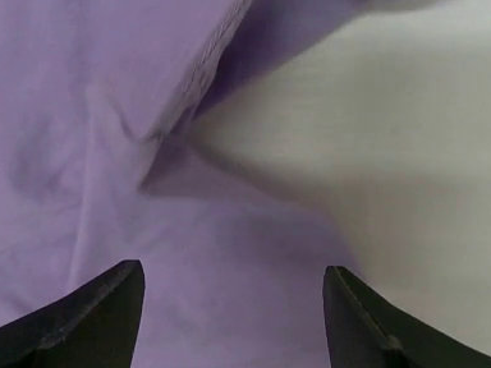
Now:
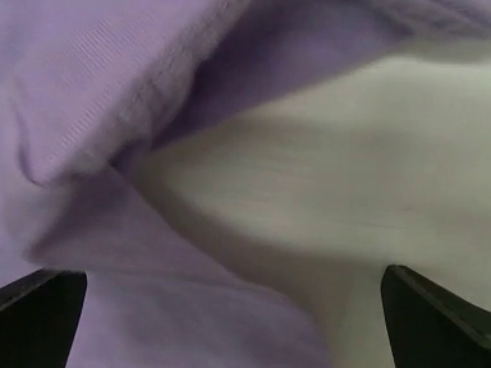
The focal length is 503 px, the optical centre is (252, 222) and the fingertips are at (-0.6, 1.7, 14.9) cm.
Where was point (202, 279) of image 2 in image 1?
[250, 212]
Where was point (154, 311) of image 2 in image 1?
[216, 243]
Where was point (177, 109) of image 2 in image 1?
[210, 83]
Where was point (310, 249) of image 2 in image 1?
[328, 172]
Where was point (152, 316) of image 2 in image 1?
[215, 247]
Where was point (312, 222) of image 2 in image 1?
[327, 151]
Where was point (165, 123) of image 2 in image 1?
[204, 94]
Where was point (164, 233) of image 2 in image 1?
[217, 178]
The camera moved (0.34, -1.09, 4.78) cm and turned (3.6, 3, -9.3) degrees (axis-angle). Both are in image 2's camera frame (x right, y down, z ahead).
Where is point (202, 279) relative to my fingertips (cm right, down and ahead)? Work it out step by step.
Same point in image 1: (250, 212)
Lens distortion: small
Corrected for the turn = (250, 212) rotated by (-3.6, -3, 9.3) degrees = (223, 241)
Disparity in y = 241 - 279 = -38 px
Pixels from centre = 241 - 222 = 19 px
Depth = (focal length * move down - pixels from centre * move ahead) / disparity = (503 * (-1.09) - 19 * 4.78) / (-38) = (-548.27 - 90.82) / (-38) = -639.09 / (-38) = 16.8 cm
Right of the camera = (x - centre x) * depth / focal length = (202 - 252) * 16.8 / 503 = -1.7 cm
Down from the camera = (y - centre y) * depth / focal length = (279 - 222) * 16.8 / 503 = 1.9 cm
From the fingertips = (right, down, depth) - fingertips = (-1.7, 1.9, 16.8) - (-0.6, 1.7, 14.9) = (-1.1, 0.2, 1.9) cm
Between the fingers? maybe
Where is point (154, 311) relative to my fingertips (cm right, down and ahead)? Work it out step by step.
Same point in image 1: (216, 243)
Lens distortion: small
Corrected for the turn = (216, 243) rotated by (-3.6, -3, 9.3) degrees = (184, 267)
Disparity in y = 267 - 311 = -44 px
Pixels from centre = 267 - 222 = 45 px
Depth = (focal length * move down - pixels from centre * move ahead) / disparity = (503 * (-1.09) - 45 * 4.78) / (-44) = (-548.27 - 215.1) / (-44) = -763.37 / (-44) = 17.3 cm
Right of the camera = (x - centre x) * depth / focal length = (154 - 252) * 17.3 / 503 = -3.4 cm
Down from the camera = (y - centre y) * depth / focal length = (311 - 222) * 17.3 / 503 = 3.1 cm
From the fingertips = (right, down, depth) - fingertips = (-3.4, 3.1, 17.3) - (-0.6, 1.7, 14.9) = (-2.8, 1.4, 2.4) cm
Between the fingers? no
